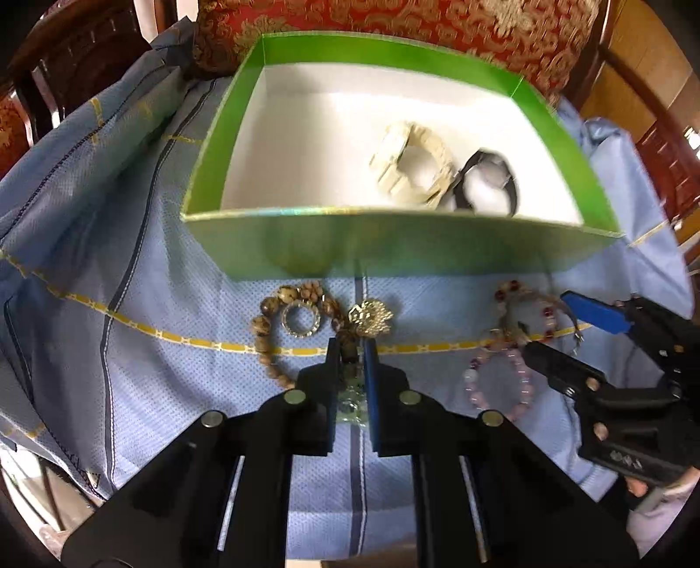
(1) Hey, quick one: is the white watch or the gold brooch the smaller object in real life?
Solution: gold brooch
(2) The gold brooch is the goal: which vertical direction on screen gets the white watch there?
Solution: down
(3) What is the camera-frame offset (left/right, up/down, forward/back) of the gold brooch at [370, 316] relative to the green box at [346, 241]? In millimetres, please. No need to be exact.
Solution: right by 13, down by 37 and forward by 29
